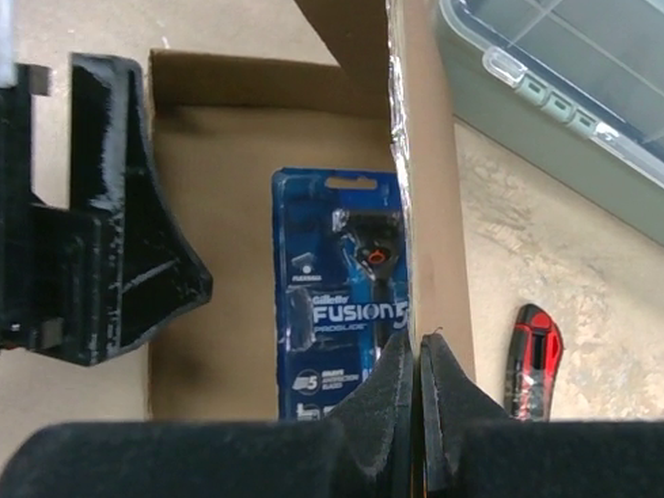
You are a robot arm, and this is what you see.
Q1. Which has the lower depth value, the surface at (203, 392) or the surface at (122, 167)?
A1. The surface at (122, 167)

Q2. What's the camera's distance to the surface at (526, 197) in m? A rough figure will do.
A2. 0.45 m

Q3. Figure out whether the surface at (466, 120) or the surface at (518, 10) is nearer the camera.
A3. The surface at (518, 10)

Q4. For this image, determine the depth of the surface at (35, 30). (in m) A rough figure will do.
A4. 0.38 m

